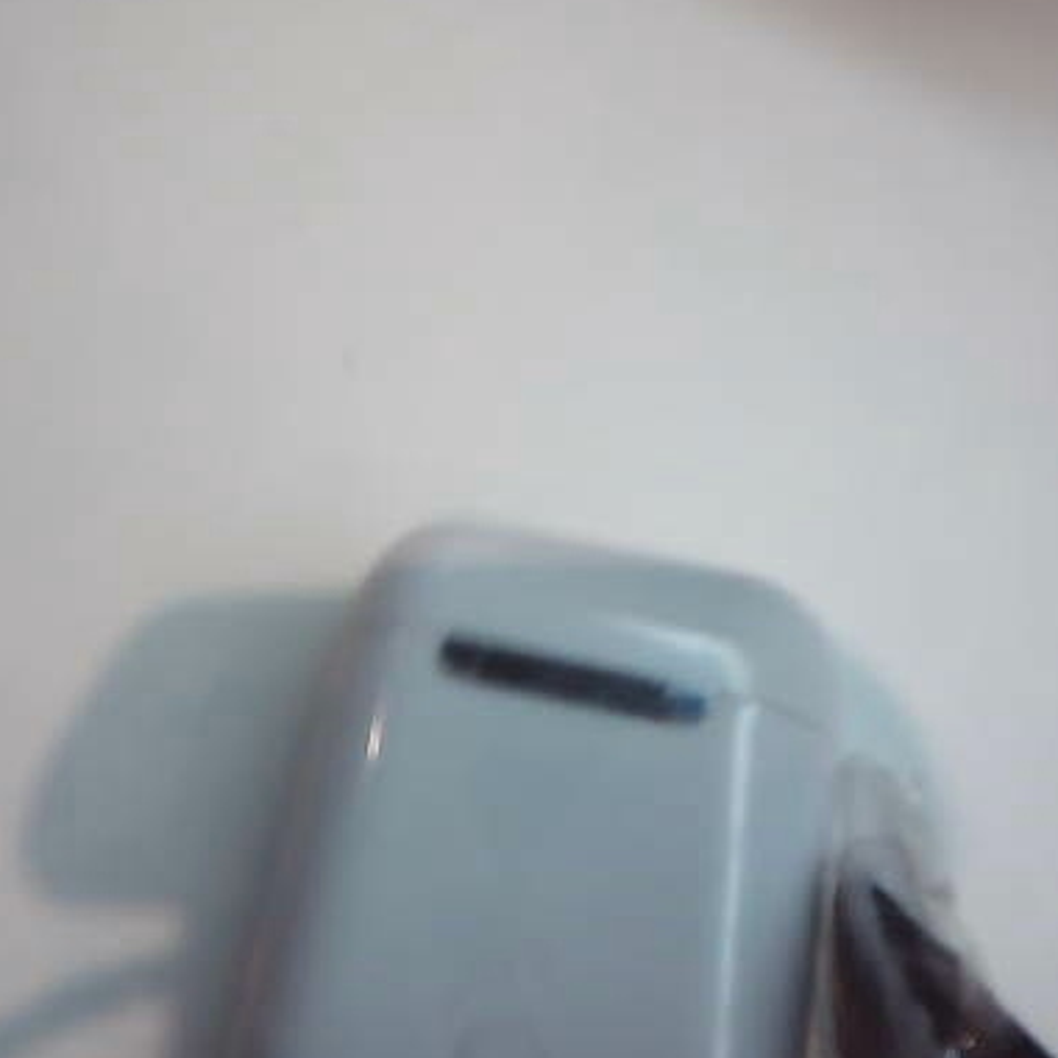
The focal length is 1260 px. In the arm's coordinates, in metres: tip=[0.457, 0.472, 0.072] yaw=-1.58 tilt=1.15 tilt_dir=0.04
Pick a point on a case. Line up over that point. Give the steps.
Case: pixel (544, 850)
Where the gripper would land: (330, 893)
Error right in the picture ≈ 0.016 m
Error up in the picture ≈ 0.002 m
Picture right, in the arm's axes = (cos(yaw), sin(yaw)) = (cos(-1.58), sin(-1.58)) = (-0.009, -1.000)
Picture up, in the arm's axes = (-sin(yaw), cos(yaw)) = (1.000, -0.009)
Move = error right · picture right + error up · picture up = 0.016 · (-0.009, -1.000) + 0.002 · (1.000, -0.009) = (0.002, -0.016) m
Goal = tip + move = (0.457, 0.472) + (0.002, -0.016) = (0.459, 0.456) m
Distance to move = √(0.002² + (-0.016)²) = 0.016 m
Lined up already (within 0.02 m)? 0.016 < 0.02, so yes
